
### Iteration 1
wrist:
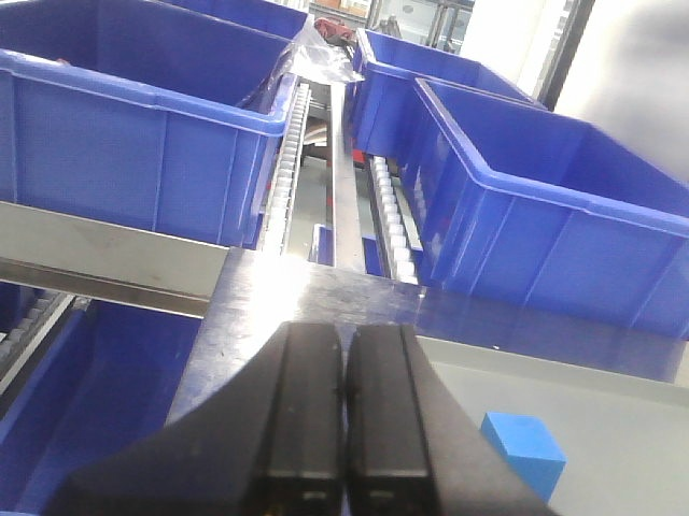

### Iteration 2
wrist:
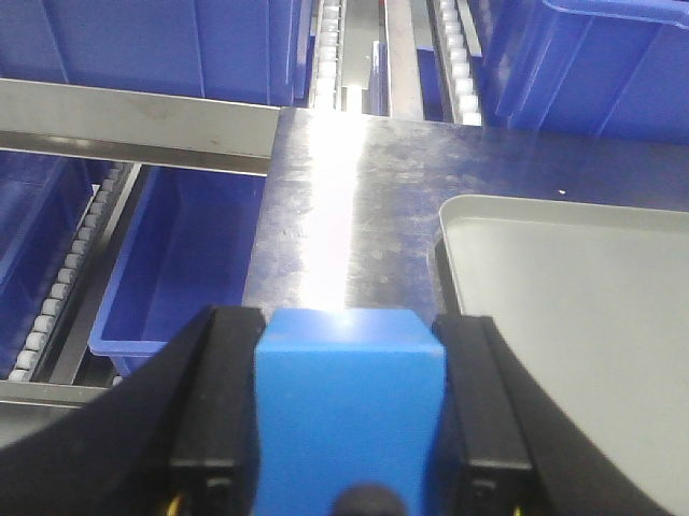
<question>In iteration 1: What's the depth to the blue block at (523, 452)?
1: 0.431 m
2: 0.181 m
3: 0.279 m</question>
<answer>3: 0.279 m</answer>
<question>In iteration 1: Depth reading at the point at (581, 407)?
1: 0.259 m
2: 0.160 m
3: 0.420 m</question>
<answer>3: 0.420 m</answer>
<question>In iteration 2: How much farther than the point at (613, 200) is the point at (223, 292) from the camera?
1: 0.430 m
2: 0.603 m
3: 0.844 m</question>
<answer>2: 0.603 m</answer>
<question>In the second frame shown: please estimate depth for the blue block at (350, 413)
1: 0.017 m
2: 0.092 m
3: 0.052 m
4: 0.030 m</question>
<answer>2: 0.092 m</answer>
